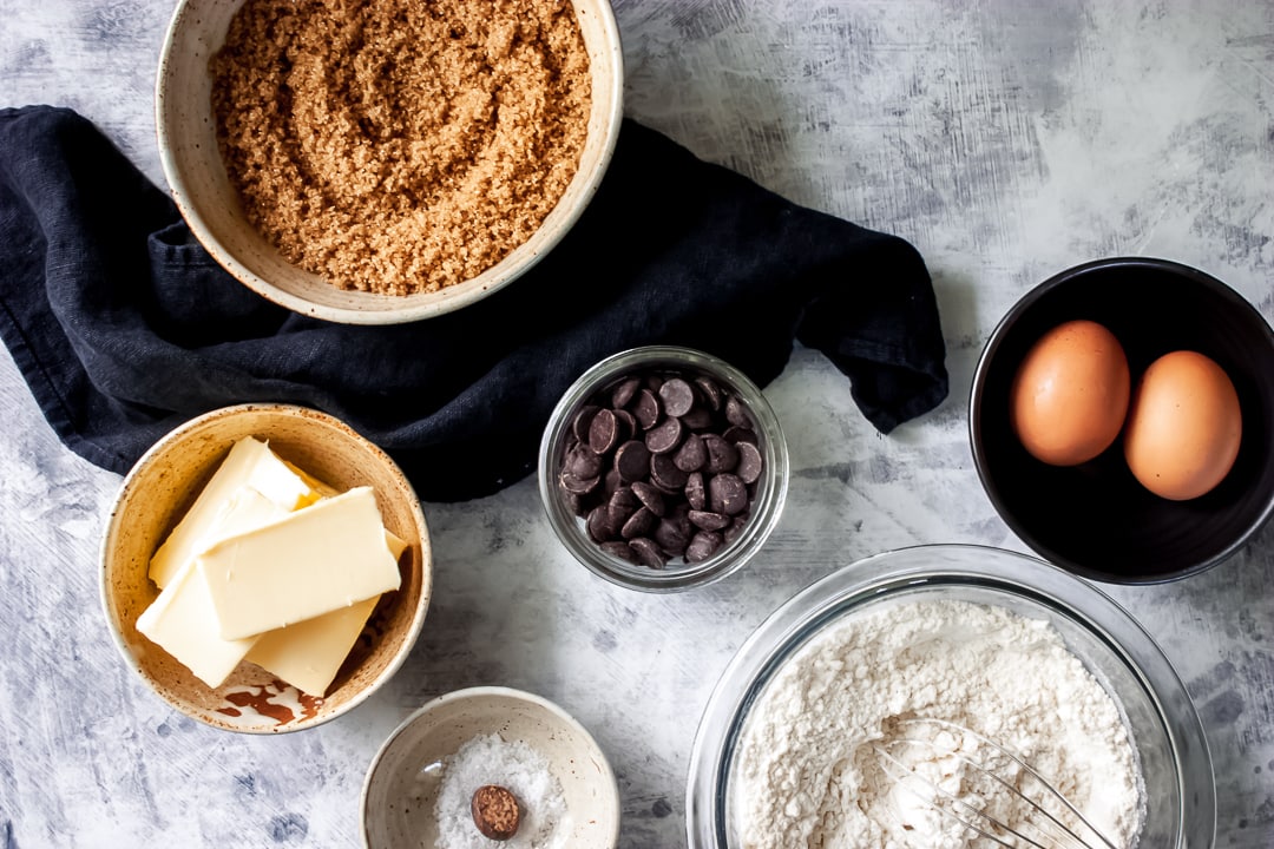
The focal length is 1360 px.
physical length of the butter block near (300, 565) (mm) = 68
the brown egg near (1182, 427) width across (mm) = 42
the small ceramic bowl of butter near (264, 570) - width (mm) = 125
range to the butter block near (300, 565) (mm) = 504
